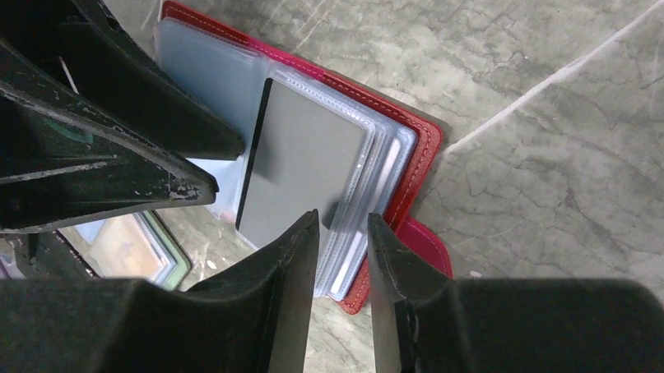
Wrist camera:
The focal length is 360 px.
(1) Say whether the red-edged folding card holder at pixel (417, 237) is left of the gripper.
Solution: no
